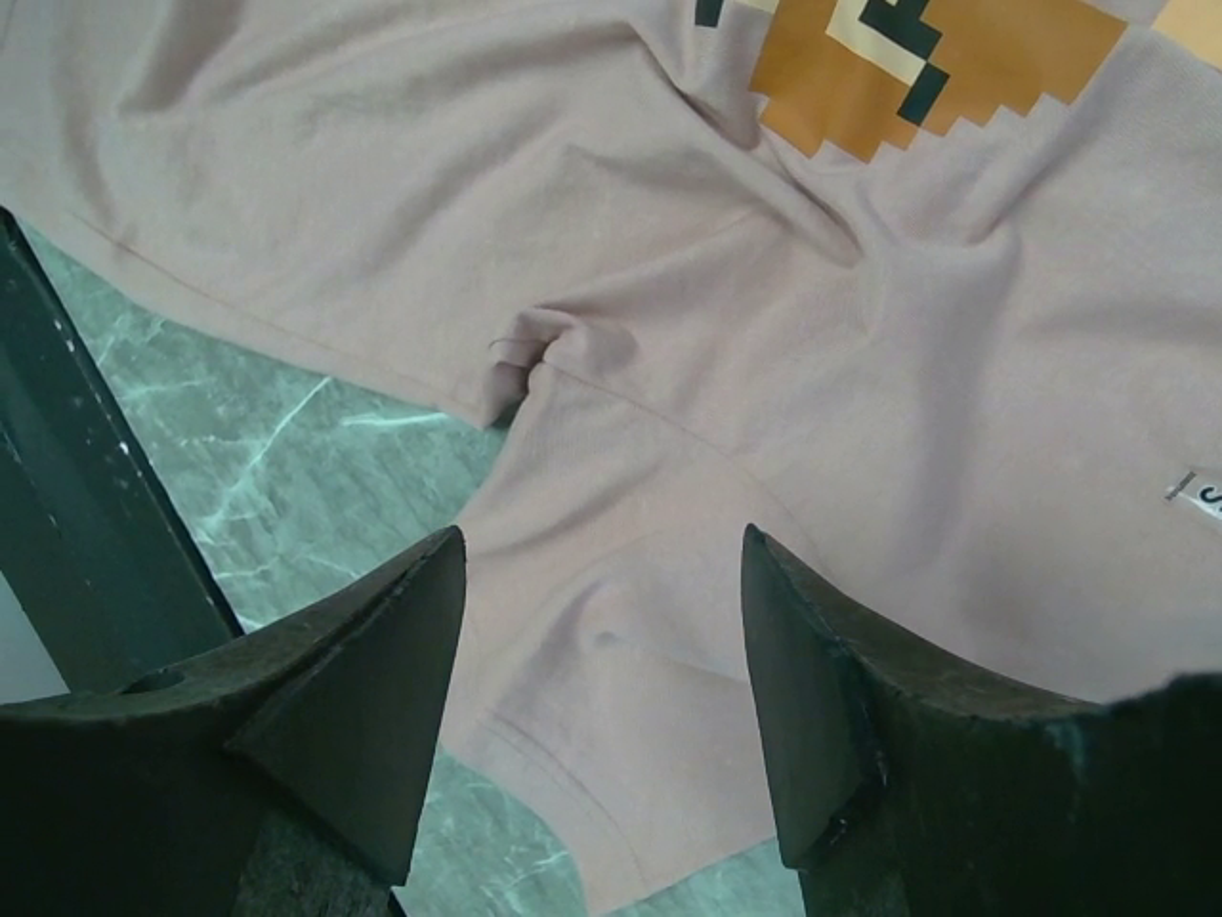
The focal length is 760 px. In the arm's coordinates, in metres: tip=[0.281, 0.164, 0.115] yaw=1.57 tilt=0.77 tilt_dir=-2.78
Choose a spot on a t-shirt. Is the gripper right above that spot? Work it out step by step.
T-shirt: pixel (842, 276)
Spot straight below the gripper: (717, 460)
Offset right in the picture ≈ 0.038 m
Offset up in the picture ≈ 0.058 m
Picture right, in the arm's axes = (cos(yaw), sin(yaw)) = (cos(1.57), sin(1.57)) = (0.001, 1.000)
Picture up, in the arm's axes = (-sin(yaw), cos(yaw)) = (-1.000, 0.001)
Move = offset right · picture right + offset up · picture up = 0.038 · (0.001, 1.000) + 0.058 · (-1.000, 0.001) = (-0.058, 0.038) m
Target = tip + move = (0.281, 0.164) + (-0.058, 0.038) = (0.223, 0.202) m
Length of the move = √((-0.058)² + 0.038²) = 0.069 m
Lined up (within 0.02 m)? 0.069 ≥ 0.02, so no
